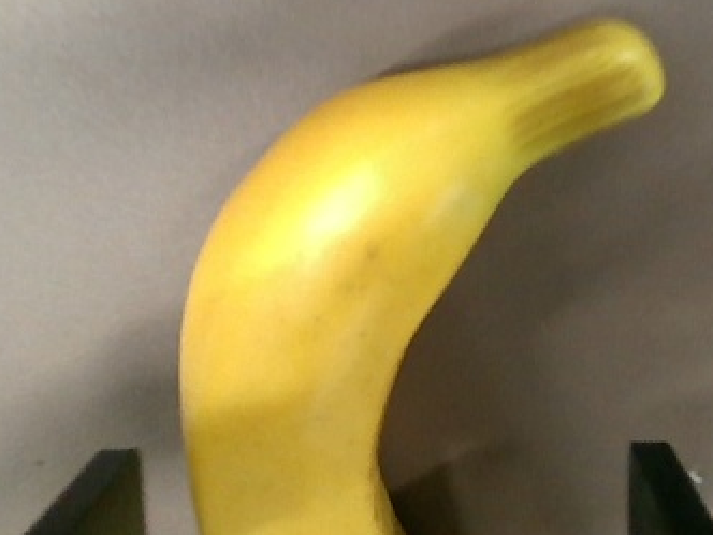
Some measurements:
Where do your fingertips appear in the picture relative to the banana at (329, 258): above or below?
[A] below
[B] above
A
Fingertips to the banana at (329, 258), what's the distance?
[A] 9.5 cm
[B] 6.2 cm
B
